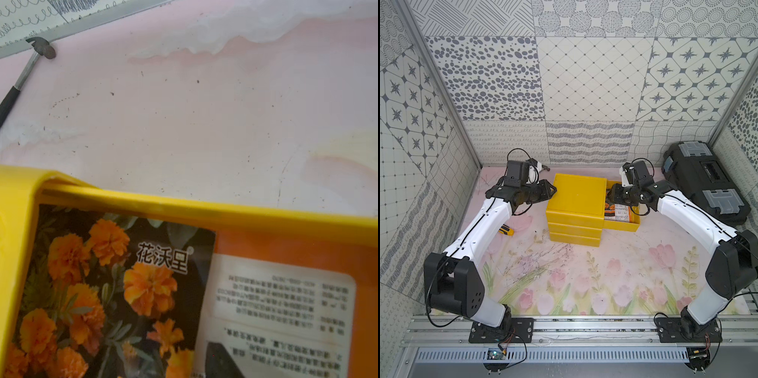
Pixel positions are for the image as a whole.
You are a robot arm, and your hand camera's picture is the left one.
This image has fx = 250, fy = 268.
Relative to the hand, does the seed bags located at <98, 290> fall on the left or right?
Left

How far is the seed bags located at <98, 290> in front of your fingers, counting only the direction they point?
3.4 cm

